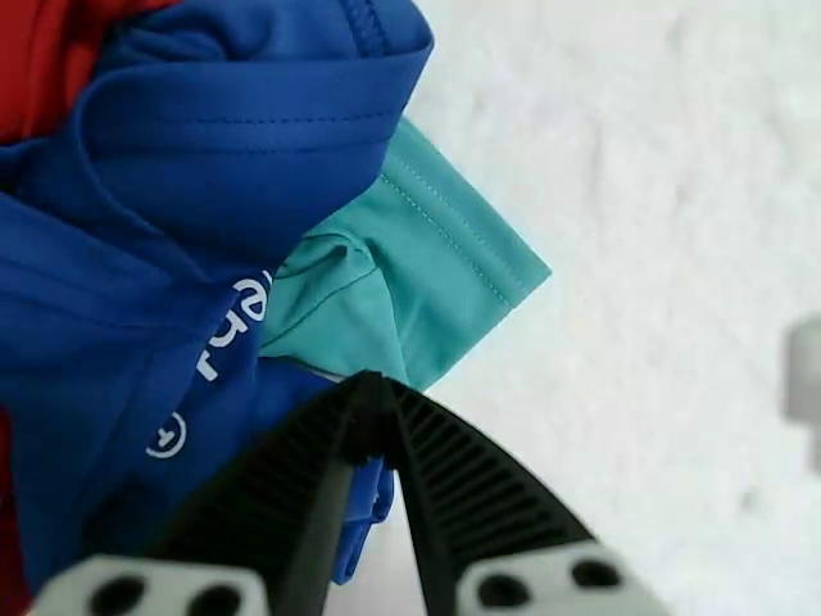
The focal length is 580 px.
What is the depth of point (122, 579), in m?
0.073
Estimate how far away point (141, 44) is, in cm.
13.1
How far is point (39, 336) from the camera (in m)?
0.127
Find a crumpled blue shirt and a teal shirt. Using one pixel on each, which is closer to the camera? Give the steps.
Crumpled blue shirt: at (167, 167), depth ≈ 12.7 cm
Teal shirt: at (431, 276), depth ≈ 17.7 cm
Comparison: 12.7 < 17.7
Closer: crumpled blue shirt
